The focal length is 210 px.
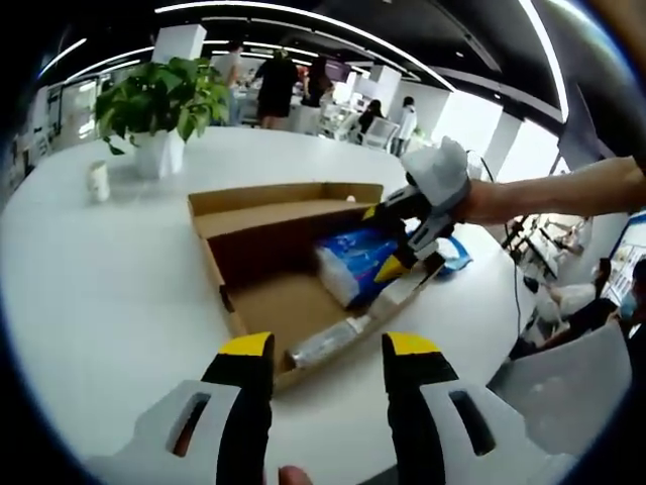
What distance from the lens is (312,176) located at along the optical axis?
59.1cm

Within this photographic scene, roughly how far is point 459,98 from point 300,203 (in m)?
6.406

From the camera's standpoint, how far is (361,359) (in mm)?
231

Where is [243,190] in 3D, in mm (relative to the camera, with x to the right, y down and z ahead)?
(-150, -88, 343)

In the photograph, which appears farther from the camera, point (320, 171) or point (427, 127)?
point (427, 127)

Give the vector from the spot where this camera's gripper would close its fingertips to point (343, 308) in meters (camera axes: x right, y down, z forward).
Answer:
(0.020, 0.040, 0.155)

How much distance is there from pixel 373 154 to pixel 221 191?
961 millimetres

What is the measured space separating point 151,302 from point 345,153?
916 millimetres

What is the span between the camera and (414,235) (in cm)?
25.9

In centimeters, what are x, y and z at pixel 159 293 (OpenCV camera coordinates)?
(-21.8, 6.7, 20.4)

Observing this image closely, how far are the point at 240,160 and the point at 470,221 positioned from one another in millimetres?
591

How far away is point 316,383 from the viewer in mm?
194

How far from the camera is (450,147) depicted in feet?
0.631

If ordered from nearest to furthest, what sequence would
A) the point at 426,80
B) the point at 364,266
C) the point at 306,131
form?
1. the point at 364,266
2. the point at 306,131
3. the point at 426,80

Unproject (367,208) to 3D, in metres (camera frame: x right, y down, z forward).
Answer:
(0.061, -0.053, 0.342)

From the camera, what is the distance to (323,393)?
0.186m

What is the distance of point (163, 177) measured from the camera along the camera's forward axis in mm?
385

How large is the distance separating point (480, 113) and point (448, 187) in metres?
5.967

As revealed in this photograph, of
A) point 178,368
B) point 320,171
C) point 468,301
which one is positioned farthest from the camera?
point 320,171

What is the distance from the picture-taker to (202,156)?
1.721ft

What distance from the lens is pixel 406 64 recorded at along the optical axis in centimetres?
414.7

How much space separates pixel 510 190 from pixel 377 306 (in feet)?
0.766

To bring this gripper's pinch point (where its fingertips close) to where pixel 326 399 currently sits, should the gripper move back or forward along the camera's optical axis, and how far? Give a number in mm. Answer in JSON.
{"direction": "forward", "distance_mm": 57}

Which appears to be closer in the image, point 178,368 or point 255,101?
point 178,368

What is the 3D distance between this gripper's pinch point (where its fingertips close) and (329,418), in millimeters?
138

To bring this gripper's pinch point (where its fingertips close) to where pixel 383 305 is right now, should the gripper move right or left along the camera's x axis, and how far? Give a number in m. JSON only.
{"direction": "right", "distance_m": 0.065}

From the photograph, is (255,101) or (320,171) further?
(255,101)
